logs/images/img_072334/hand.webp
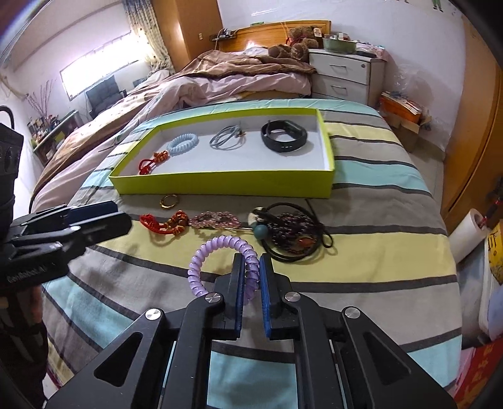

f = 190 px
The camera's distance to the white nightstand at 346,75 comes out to 80 cm.
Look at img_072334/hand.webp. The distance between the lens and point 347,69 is 76 cm.
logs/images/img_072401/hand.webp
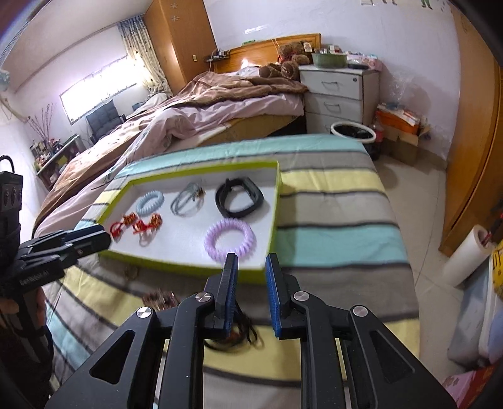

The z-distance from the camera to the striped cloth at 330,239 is 18 cm.
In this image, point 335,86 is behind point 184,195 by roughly 53 cm.
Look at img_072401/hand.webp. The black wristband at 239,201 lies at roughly 25 cm from the camera.
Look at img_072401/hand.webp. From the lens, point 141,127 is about 108 cm away.
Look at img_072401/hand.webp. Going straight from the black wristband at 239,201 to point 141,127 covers 124 cm.
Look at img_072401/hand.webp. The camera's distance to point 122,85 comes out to 189 cm.
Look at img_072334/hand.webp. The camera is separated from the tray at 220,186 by 19 cm.
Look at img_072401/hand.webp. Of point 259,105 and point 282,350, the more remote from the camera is point 259,105.
